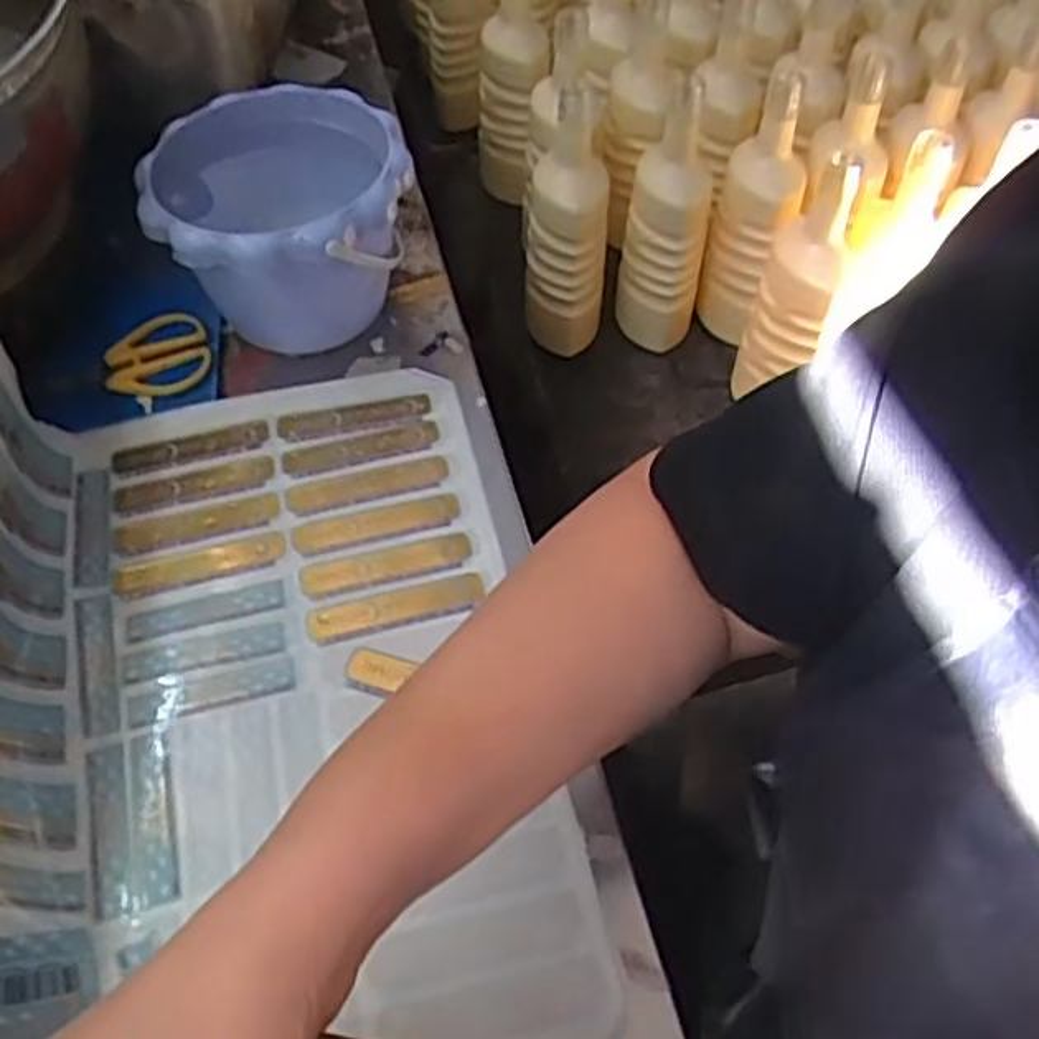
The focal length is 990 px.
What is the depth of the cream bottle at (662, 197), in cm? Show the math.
Endpoints: (695, 75), (650, 352)
Actual size ~ 25.8 cm
Size in pixels = sqrt((695 - 650)**2 + (352 - 75)**2) = 281 px
Depth = focal length * actual size / size in pixels = 990 * 25.8 / 281 = 90.9 cm
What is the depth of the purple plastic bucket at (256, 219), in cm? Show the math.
Endpoints: (134, 180), (413, 180)
Actual size ~ 17.5 cm
Size in pixels = 413 - 134 = 279 px
Depth = focal length * actual size / size in pixels = 990 * 17.5 / 279 = 62.1 cm
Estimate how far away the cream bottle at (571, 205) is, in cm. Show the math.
Endpoints: (577, 84), (561, 357)
Actual size ~ 24.8 cm
Size in pixels = sqrt((577 - 561)**2 + (357 - 84)**2) = 273 px
Depth = focal length * actual size / size in pixels = 990 * 24.8 / 273 = 89.9 cm
